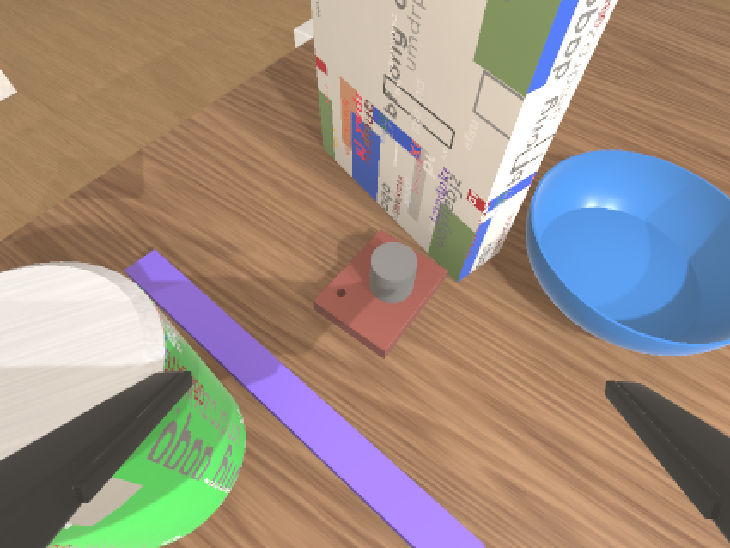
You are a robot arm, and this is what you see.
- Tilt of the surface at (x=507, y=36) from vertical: 0°
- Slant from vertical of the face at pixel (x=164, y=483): 0°
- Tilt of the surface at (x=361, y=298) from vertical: 89°
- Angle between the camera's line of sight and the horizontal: 58°
